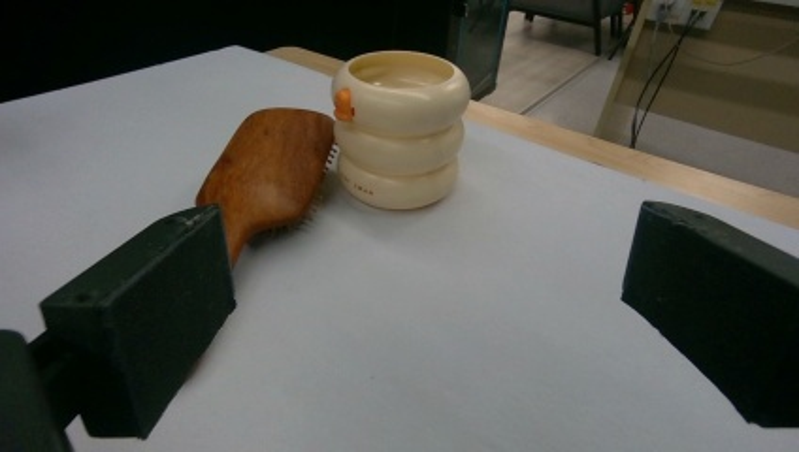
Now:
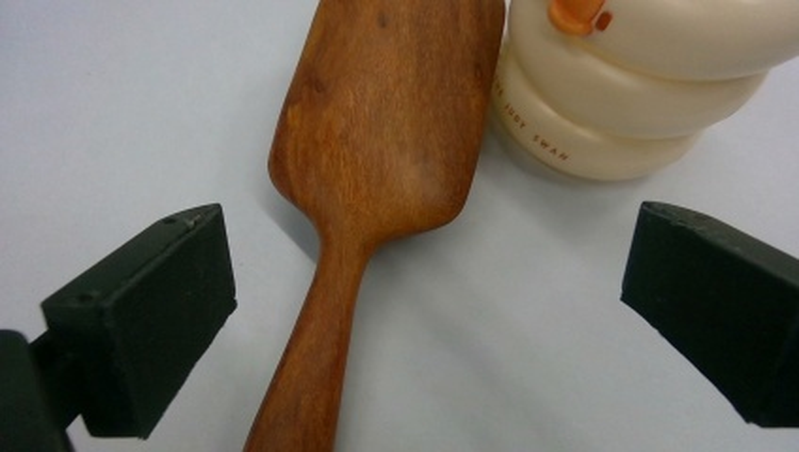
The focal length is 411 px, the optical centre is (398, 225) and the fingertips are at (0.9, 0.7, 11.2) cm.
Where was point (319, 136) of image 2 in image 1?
[224, 180]
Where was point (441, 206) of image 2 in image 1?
[289, 208]
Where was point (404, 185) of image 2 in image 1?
[268, 198]
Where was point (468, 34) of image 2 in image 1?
[311, 136]
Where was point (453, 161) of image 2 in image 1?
[297, 187]
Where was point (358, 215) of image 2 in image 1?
[241, 212]
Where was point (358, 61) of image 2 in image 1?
[251, 149]
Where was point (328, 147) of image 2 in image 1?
[229, 184]
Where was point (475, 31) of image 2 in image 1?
[316, 135]
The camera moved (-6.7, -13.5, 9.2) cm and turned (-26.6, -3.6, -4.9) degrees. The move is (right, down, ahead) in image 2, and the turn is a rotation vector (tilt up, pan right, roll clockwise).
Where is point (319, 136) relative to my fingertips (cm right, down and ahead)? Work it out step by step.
Match in image 1: (224, 180)
Lens distortion: small
With the camera's turn undone = (224, 180) rotated by (26.6, 3.6, 4.9) degrees = (239, -53)
Disparity in y = -53 − 136 = -189 px
Pixels from centre = -53 − 225 = -278 px
Depth = (focal length × move down − pixels from centre × move ahead) ÷ disparity = (411 × (-13.5) − (-278) × 9.2) ÷ (-189) = (-5548.5 − (-2557.6)) ÷ (-189) = -2990.9 ÷ (-189) = 15.8 cm
Right of the camera = (x − centre x) × depth ÷ focal length = (319 − 398) × 15.8 ÷ 411 = -3.0 cm
Down from the camera = (y − centre y) × depth ÷ focal length = (136 − 225) × 15.8 ÷ 411 = -3.4 cm
Offset = (right, down, depth) − fingertips = (-3.0, -3.4, 15.8) − (0.9, 0.7, 11.2) = (-3.9, -4.1, 4.6) cm
Would the fingertips close on that exact spot? no
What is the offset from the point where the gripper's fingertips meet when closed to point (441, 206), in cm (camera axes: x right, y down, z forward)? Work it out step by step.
Match in image 1: (289, 208)
Lens distortion: small
With the camera's turn undone = (289, 208) rotated by (26.6, 3.6, 4.9) degrees = (314, -10)
Disparity in y = -10 − 206 = -216 px
Pixels from centre = -10 − 225 = -235 px
Depth = (focal length × move down − pixels from centre × move ahead) ÷ disparity = (411 × (-13.5) − (-235) × 9.2) ÷ (-216) = (-5548.5 − (-2162)) ÷ (-216) = -3386.5 ÷ (-216) = 15.7 cm
Right of the camera = (x − centre x) × depth ÷ focal length = (441 − 398) × 15.7 ÷ 411 = 1.6 cm
Down from the camera = (y − centre y) × depth ÷ focal length = (206 − 225) × 15.7 ÷ 411 = -0.7 cm
Offset = (right, down, depth) − fingertips = (1.6, -0.7, 15.7) − (0.9, 0.7, 11.2) = (0.7, -1.4, 4.5) cm
Would the fingertips close on that exact spot? no
